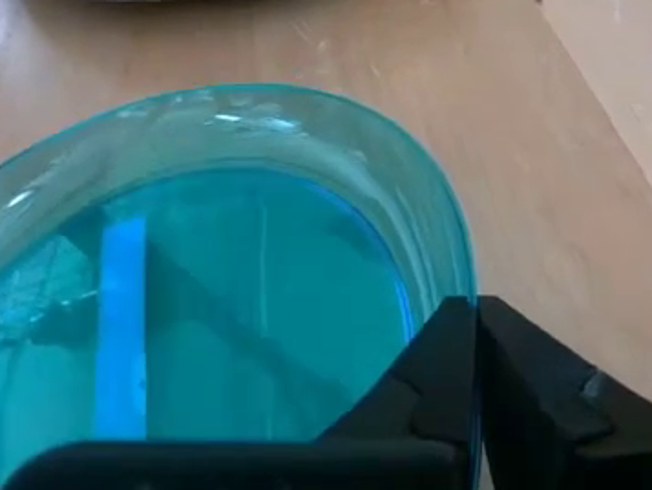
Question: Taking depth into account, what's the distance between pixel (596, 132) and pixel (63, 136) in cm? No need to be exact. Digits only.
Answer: 15

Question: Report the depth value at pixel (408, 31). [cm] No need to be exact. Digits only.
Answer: 18

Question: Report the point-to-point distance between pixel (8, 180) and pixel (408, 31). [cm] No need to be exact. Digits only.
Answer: 12

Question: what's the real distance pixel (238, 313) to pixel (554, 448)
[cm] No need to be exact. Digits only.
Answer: 9

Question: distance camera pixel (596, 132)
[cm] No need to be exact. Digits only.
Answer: 14

